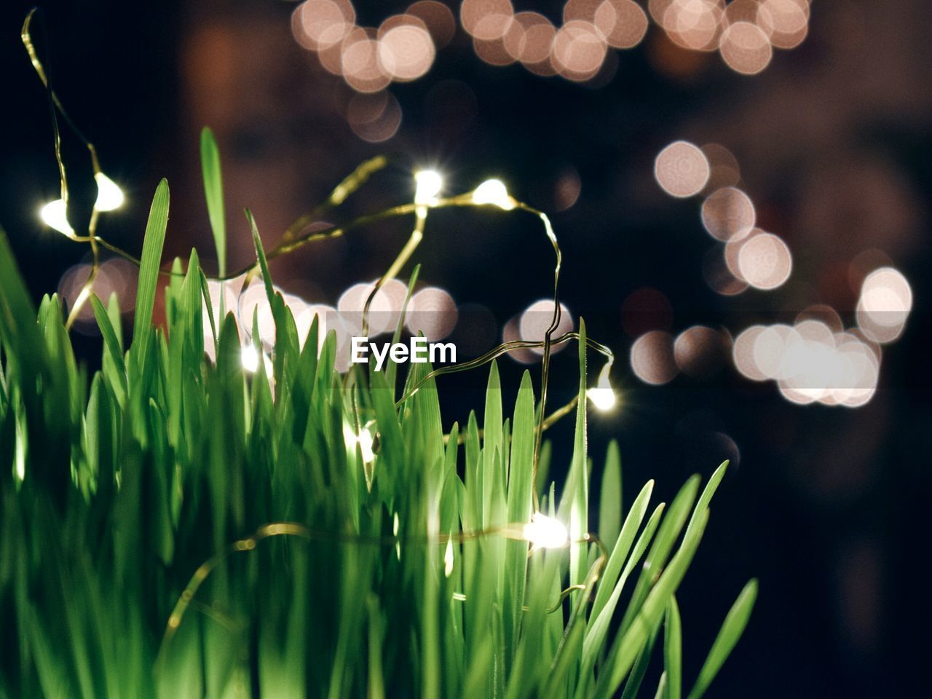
camera-to-grass blade at (151, 263) distance: 0.267 metres
the surface at (295, 405) distance from lens: 0.256 metres
range to the surface at (196, 375): 0.268 metres
camera-to-surface at (54, 576) distance: 0.235 metres
camera depth of the surface at (303, 496): 0.251 metres
the surface at (54, 576) distance from the grass blade at (151, 263): 0.081 metres
measured distance the surface at (196, 375) to the surface at (303, 496): 0.045 metres
